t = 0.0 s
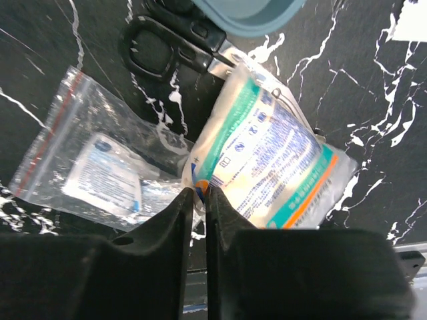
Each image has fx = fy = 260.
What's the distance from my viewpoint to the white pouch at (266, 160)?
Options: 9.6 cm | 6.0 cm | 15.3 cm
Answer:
15.3 cm
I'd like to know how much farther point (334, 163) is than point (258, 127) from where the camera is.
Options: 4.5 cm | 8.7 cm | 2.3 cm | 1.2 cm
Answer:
2.3 cm
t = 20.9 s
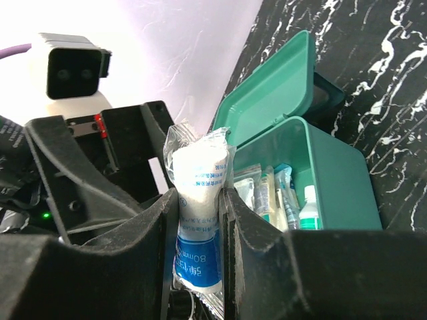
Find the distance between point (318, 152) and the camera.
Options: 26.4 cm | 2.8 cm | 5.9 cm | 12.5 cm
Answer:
26.4 cm
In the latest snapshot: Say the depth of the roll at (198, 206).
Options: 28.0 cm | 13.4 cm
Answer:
13.4 cm
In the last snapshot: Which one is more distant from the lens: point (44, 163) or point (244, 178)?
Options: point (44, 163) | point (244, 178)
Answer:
point (244, 178)
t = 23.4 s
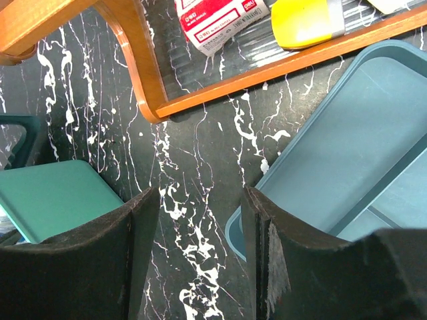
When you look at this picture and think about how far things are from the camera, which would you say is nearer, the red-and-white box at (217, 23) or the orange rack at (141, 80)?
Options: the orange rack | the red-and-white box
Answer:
the red-and-white box
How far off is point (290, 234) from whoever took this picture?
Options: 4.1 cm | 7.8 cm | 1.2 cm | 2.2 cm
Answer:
7.8 cm
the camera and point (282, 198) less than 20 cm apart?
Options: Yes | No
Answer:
No
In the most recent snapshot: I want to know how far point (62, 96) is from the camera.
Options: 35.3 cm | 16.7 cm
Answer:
35.3 cm
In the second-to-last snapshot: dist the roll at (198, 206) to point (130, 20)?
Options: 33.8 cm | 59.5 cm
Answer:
59.5 cm
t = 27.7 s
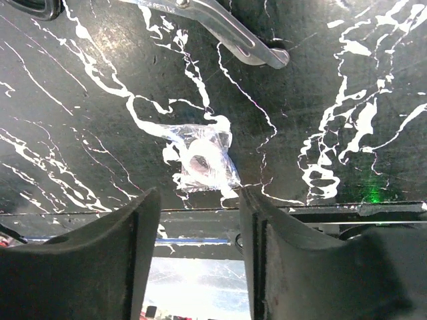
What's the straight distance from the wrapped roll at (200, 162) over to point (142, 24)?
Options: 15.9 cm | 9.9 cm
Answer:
9.9 cm
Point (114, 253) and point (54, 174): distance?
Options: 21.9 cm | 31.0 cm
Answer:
21.9 cm
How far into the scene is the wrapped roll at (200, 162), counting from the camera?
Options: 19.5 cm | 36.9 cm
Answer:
19.5 cm
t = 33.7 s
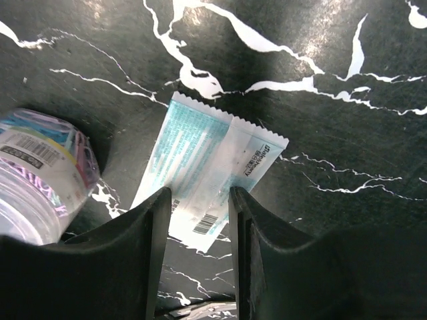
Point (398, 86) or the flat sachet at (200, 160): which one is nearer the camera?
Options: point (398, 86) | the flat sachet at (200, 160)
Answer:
point (398, 86)
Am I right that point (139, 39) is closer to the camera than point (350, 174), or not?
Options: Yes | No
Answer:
Yes
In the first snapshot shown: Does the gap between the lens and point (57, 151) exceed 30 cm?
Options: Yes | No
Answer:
No
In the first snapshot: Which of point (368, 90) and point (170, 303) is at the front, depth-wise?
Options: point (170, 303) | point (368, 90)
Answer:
point (170, 303)
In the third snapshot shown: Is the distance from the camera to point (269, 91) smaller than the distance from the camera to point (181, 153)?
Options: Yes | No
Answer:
Yes
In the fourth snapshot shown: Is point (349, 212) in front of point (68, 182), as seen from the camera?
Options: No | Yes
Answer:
Yes
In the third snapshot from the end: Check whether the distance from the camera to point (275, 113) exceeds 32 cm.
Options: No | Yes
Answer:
No
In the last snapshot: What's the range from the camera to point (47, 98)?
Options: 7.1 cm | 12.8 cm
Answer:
12.8 cm
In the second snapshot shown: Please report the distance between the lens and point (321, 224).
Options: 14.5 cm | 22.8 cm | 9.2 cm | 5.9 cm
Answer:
22.8 cm
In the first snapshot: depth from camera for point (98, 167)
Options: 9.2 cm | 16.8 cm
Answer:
16.8 cm
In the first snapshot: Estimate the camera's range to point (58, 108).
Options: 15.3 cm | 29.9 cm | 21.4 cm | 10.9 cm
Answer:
15.3 cm
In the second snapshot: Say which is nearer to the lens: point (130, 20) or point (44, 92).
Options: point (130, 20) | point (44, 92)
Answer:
point (44, 92)
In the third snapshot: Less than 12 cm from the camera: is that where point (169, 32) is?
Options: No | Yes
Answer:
No
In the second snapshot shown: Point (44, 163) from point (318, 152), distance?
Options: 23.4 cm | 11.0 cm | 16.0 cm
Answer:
23.4 cm
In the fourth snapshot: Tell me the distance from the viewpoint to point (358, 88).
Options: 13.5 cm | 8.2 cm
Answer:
13.5 cm
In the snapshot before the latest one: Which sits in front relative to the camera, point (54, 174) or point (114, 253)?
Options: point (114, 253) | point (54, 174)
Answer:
point (114, 253)
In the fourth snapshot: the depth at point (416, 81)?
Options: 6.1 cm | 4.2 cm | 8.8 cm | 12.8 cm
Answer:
12.8 cm
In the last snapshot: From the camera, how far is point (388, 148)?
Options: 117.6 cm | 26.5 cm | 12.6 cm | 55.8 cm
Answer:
12.6 cm
